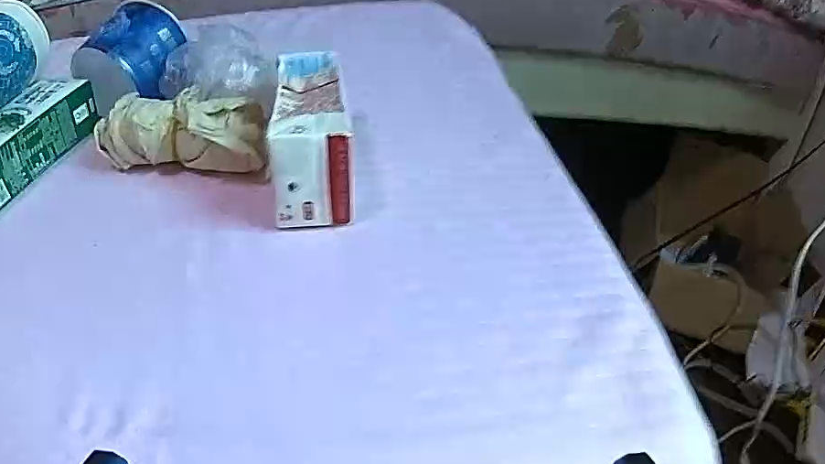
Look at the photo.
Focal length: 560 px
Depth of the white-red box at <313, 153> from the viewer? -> About 23.7 centimeters.
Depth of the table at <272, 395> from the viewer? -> About 20.1 centimeters.
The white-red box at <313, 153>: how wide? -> It measures about 3.7 centimeters.
